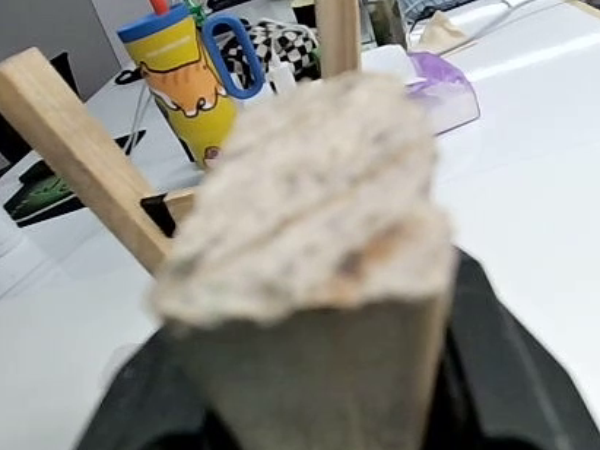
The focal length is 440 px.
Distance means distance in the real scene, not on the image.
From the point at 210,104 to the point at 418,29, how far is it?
0.431 metres

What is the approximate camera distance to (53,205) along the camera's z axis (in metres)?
0.761

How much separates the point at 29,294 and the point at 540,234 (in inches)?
21.50

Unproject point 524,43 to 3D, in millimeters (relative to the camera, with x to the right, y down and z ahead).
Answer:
(312, -252, 601)

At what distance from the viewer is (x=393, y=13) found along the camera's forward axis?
0.689 metres

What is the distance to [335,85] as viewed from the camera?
0.236 feet

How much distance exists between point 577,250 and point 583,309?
0.172 feet

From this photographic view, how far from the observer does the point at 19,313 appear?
51.5 cm

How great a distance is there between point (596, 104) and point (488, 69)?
0.583 ft

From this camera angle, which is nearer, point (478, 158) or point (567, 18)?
point (478, 158)

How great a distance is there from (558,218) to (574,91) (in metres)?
0.212

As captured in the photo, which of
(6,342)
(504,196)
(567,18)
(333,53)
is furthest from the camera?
(567,18)

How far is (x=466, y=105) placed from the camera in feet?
1.567

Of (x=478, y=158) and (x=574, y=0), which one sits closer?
(x=478, y=158)

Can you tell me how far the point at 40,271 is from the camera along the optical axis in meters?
0.583

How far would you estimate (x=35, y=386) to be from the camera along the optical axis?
0.403 metres

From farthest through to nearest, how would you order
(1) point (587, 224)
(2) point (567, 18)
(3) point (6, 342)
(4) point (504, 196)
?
1. (2) point (567, 18)
2. (3) point (6, 342)
3. (4) point (504, 196)
4. (1) point (587, 224)

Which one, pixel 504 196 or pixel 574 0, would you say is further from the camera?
pixel 574 0

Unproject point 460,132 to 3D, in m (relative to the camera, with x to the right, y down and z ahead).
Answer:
(0.177, -0.102, 0.480)

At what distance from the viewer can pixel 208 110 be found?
1.744 ft

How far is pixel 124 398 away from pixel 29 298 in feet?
1.826

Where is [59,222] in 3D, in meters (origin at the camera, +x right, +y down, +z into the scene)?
(-0.358, -0.003, 0.690)

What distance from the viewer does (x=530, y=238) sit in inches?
12.69
